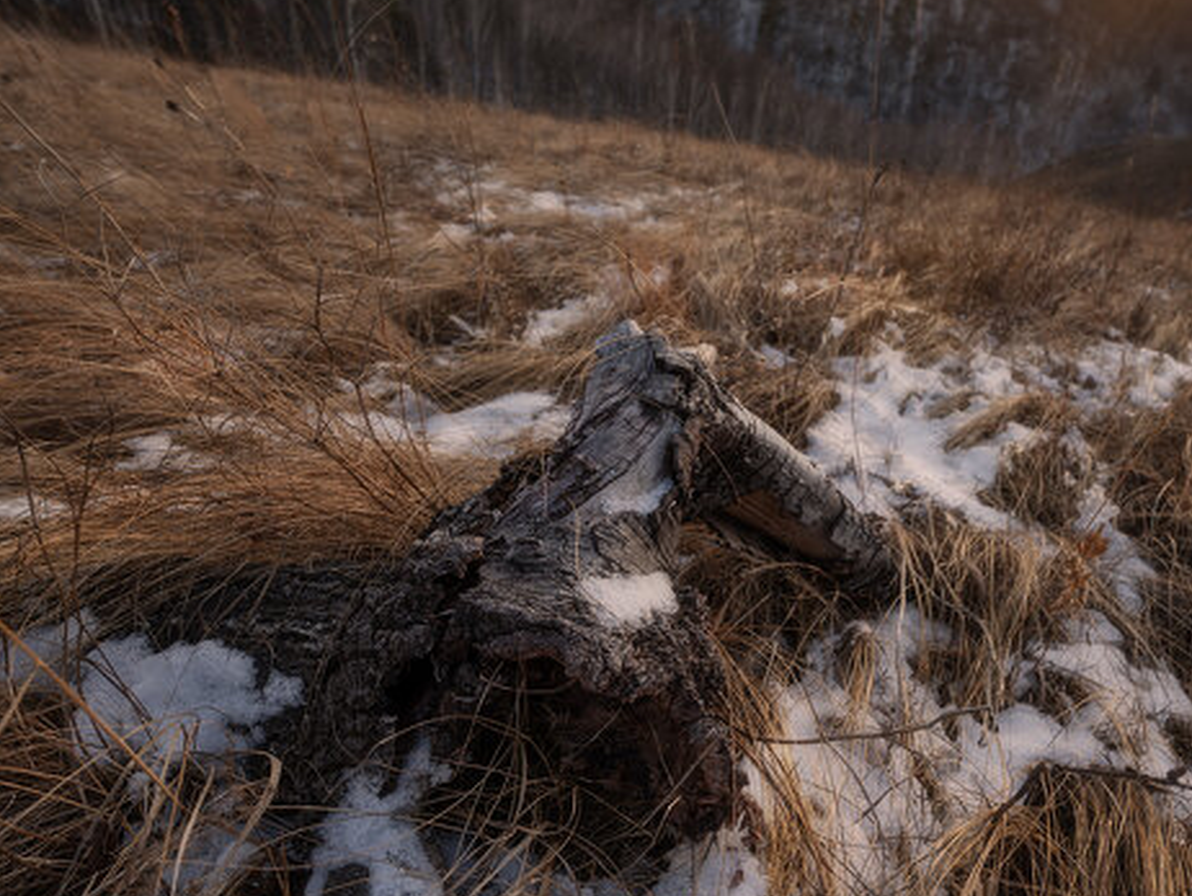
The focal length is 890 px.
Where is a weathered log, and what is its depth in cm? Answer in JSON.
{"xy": [566, 600], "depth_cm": 90.8}
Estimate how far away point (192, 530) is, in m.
1.21
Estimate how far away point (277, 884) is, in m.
0.91
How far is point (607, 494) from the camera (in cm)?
104.9
